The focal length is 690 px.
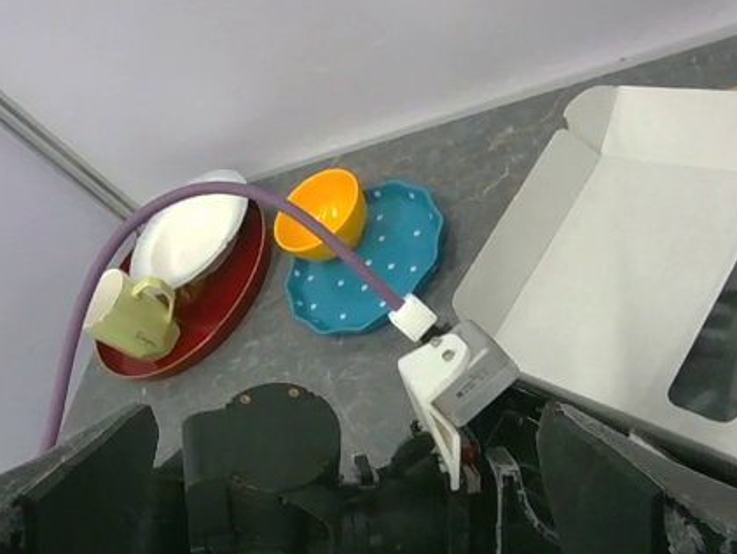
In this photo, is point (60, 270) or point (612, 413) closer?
point (612, 413)

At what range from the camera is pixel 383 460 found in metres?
0.61

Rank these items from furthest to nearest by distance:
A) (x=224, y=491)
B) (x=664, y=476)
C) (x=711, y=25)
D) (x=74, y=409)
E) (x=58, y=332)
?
1. (x=58, y=332)
2. (x=74, y=409)
3. (x=711, y=25)
4. (x=224, y=491)
5. (x=664, y=476)

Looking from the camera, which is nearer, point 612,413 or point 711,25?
point 612,413

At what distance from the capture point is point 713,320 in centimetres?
46.3

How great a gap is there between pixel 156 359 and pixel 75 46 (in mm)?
417

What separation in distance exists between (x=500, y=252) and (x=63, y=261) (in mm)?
755

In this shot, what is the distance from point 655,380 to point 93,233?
90.7 centimetres

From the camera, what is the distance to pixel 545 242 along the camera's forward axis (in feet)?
1.85

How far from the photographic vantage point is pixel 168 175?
1.08 metres

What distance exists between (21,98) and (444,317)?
0.72 m

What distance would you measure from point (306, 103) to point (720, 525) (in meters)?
0.87

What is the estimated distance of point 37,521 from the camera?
91mm

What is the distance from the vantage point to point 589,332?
506 millimetres

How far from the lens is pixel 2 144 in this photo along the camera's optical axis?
0.98 metres

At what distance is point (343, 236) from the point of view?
74.0 cm

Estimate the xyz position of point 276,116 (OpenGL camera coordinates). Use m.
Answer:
(-0.123, 0.215, -0.930)

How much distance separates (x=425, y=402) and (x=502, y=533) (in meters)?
0.08

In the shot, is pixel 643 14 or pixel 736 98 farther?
pixel 643 14

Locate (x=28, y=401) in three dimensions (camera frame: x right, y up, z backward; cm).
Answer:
(-48.2, -17.6, -94.6)

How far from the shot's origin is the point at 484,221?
71.3 centimetres

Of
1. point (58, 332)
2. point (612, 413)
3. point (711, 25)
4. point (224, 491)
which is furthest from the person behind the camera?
point (58, 332)

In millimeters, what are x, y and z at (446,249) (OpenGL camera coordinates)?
(81, 28, -719)
